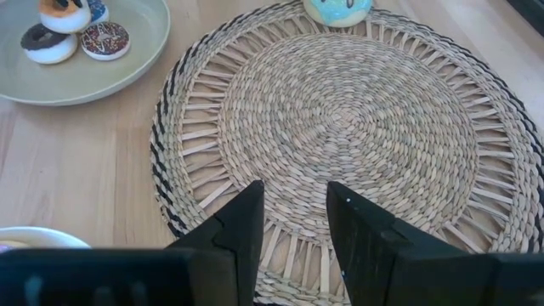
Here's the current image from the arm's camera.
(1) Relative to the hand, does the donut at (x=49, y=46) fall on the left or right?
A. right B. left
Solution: B
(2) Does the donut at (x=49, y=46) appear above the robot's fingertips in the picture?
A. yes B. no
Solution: A
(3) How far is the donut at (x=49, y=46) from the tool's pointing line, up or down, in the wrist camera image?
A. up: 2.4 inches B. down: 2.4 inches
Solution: A
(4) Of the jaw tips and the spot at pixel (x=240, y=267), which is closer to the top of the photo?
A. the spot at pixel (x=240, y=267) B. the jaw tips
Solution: B
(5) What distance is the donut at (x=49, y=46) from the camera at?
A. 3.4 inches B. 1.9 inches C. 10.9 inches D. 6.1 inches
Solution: C
